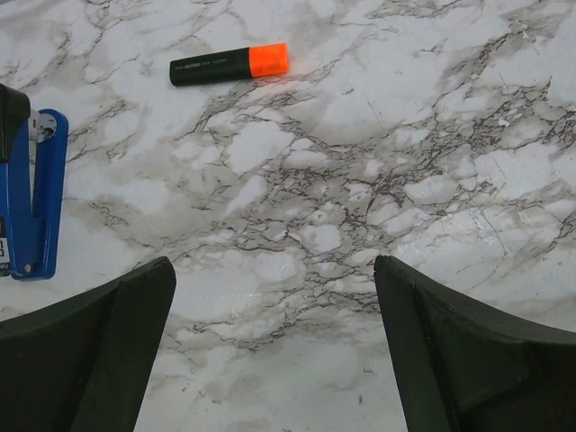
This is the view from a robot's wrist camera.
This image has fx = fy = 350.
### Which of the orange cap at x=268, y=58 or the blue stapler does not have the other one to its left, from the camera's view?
the blue stapler

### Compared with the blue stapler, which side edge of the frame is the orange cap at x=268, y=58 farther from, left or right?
left

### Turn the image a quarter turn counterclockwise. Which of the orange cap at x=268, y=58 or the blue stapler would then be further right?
the blue stapler

